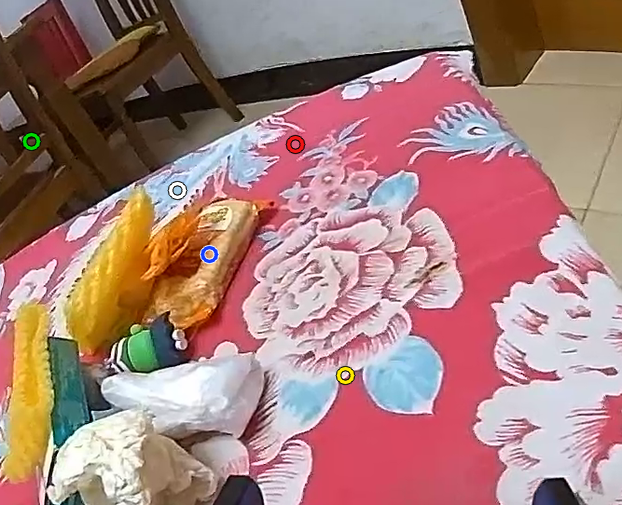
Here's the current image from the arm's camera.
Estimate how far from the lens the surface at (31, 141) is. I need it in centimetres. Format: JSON {"result_cm": 118.7}
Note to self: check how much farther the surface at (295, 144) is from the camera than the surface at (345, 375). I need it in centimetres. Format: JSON {"result_cm": 18.0}
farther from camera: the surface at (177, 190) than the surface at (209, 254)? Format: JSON {"result": true}
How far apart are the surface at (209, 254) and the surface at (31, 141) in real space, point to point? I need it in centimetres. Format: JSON {"result_cm": 108.3}
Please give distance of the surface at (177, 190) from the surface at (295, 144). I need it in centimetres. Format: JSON {"result_cm": 10.4}
